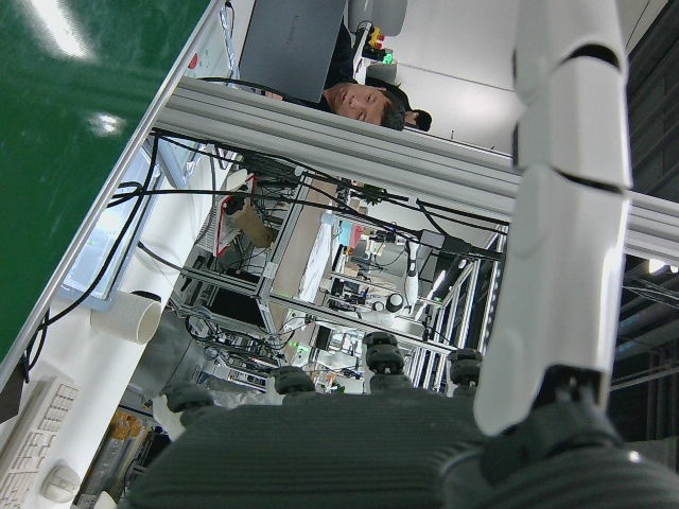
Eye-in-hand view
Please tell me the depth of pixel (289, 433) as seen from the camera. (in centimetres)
About 9.0 cm.
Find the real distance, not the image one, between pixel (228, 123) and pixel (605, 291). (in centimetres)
About 51.7 cm.
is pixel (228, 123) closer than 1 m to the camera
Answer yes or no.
Yes.
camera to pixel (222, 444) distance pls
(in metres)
About 0.087 m.
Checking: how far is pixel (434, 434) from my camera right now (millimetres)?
About 88 mm.
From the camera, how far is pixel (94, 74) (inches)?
About 11.4 in.
